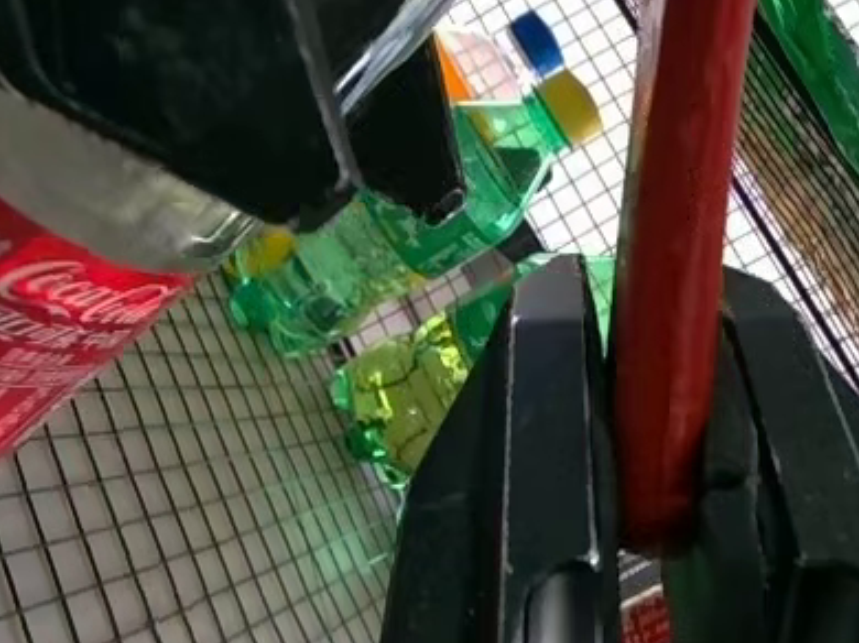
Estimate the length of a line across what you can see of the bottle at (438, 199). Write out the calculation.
Actual size: about 15.9 cm
Endpoints: (254, 327), (589, 96)
Size in the image = sqrt((589 - 254)^2 + (327 - 96)^2) = 407 px
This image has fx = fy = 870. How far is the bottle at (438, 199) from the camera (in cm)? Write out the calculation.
Distance = focal length * actual size / size in the image = 870 * 15.9 / 407 = 34.0 cm
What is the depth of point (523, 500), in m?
0.06
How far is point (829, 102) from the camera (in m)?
0.21
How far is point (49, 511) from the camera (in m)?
0.20
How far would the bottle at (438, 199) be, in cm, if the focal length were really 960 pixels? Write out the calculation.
Distance = focal length * actual size / size in the image = 960 * 15.9 / 407 = 37.5 cm
